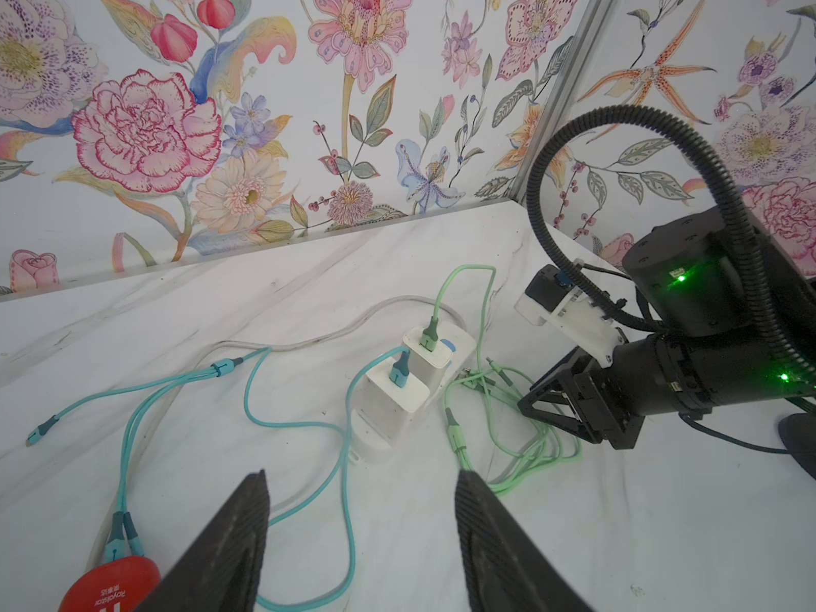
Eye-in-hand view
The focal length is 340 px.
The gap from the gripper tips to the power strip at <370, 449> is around 23 cm.
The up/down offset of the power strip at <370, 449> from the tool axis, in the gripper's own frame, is 17 cm down.
